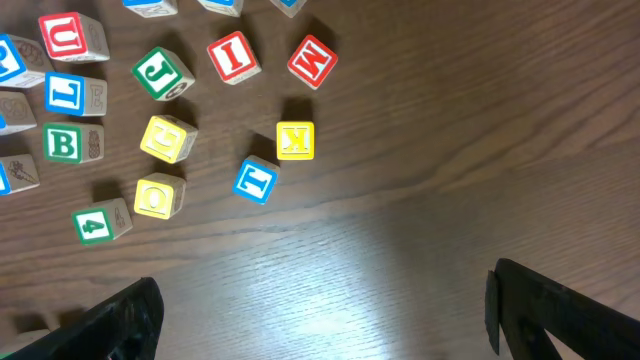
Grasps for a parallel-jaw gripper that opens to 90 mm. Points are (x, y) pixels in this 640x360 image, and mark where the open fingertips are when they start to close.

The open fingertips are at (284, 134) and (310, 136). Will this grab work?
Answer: No

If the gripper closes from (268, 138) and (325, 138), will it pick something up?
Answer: Yes

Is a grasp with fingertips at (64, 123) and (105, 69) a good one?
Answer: No

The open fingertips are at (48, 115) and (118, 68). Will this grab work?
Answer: No

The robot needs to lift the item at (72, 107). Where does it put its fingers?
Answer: [[55, 65], [117, 117]]

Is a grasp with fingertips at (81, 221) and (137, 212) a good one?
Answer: Yes

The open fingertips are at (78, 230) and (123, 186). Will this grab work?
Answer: Yes

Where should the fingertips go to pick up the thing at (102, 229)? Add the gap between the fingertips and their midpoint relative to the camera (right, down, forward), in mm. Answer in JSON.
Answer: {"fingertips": [[79, 204], [139, 215]], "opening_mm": 54, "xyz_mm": [-189, 29, 294]}

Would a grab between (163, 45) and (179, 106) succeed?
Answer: Yes

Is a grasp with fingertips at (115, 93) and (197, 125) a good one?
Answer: No

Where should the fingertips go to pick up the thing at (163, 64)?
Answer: [[146, 95], [193, 56]]

